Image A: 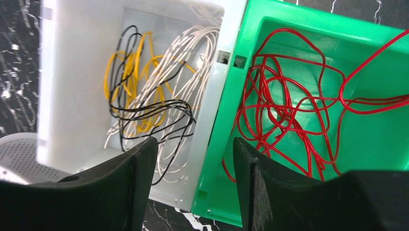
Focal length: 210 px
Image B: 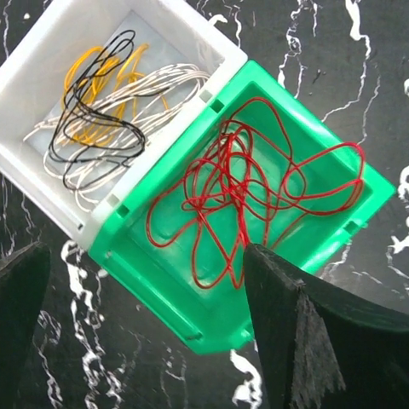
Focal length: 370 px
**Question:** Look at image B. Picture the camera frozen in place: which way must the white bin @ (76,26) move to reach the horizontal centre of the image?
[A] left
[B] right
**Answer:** B

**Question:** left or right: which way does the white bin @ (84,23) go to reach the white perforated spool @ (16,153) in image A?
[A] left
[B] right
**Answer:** A

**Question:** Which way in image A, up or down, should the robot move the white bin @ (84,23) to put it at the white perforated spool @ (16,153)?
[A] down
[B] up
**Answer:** A

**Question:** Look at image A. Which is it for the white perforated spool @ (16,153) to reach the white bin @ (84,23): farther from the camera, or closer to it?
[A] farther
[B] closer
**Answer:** B

